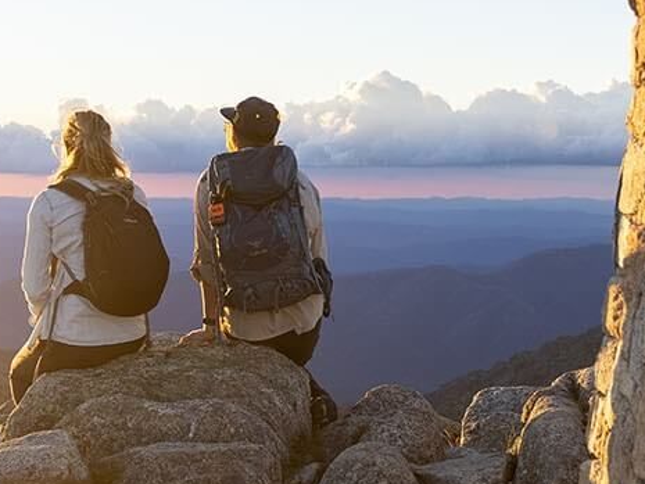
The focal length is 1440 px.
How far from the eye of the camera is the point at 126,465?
7669mm

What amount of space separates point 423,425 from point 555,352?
125 feet

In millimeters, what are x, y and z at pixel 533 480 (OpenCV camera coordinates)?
(1065, 1219, 7434)

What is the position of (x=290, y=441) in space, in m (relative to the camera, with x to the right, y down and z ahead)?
(-0.21, 1.26, 9.05)

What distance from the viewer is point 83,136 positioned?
29.0ft

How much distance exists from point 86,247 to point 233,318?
129 cm

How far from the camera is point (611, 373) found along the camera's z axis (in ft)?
18.8

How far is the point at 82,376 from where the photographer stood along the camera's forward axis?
8718 mm

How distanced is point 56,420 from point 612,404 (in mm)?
3982

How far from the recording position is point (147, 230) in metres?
8.82

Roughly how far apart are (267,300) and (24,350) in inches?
64.5

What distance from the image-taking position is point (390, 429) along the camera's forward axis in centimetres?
924

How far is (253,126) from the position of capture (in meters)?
9.09

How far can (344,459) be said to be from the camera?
8.06m

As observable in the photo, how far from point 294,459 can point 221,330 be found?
3.69ft

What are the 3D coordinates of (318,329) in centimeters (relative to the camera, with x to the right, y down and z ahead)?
(-4, 61, 997)

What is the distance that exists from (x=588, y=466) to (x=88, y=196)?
12.4ft

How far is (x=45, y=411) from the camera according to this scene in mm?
8517
